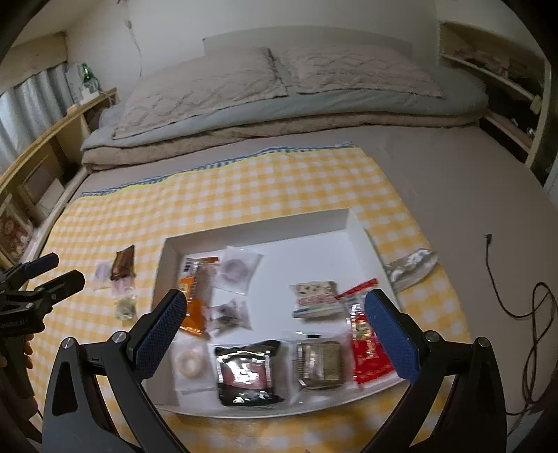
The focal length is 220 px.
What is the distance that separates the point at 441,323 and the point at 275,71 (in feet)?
2.903

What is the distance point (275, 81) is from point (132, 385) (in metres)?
0.818

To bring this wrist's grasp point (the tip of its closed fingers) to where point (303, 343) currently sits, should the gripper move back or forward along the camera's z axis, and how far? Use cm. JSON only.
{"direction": "forward", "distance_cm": 8.4}

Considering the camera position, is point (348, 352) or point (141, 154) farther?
point (141, 154)

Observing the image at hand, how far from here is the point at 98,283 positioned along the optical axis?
1.025 ft

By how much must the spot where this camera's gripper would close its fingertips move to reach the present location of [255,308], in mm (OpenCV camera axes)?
(-25, 69, 145)

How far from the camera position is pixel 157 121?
0.616 metres

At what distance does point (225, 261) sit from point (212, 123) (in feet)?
1.646

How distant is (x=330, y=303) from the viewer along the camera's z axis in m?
0.242

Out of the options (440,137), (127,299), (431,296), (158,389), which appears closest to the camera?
(158,389)

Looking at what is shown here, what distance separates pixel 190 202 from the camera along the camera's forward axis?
43.4cm

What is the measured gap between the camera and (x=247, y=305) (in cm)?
27.8

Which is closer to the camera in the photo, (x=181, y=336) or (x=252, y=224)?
(x=181, y=336)

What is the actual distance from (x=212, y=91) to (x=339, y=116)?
44.7 cm

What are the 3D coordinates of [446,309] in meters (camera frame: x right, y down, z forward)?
(0.247, 0.115, 0.216)

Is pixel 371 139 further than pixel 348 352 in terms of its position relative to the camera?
Yes

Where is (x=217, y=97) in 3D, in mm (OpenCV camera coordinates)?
(-195, -453, 624)

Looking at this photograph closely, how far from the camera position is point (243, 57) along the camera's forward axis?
66.3 centimetres

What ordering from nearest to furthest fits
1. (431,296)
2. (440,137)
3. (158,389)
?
(158,389) → (431,296) → (440,137)

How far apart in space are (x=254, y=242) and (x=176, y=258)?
0.134 metres

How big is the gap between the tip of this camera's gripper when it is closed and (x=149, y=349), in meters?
0.082

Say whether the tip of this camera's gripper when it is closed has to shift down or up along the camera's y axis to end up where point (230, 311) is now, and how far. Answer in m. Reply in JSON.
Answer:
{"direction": "down", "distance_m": 0.070}

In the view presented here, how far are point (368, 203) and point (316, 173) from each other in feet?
0.427

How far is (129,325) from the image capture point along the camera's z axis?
264 millimetres

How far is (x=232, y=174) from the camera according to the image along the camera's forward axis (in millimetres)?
479

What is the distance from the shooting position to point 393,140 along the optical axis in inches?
21.85

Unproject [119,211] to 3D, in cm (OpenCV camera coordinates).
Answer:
(-39.7, -4.6, 45.2)
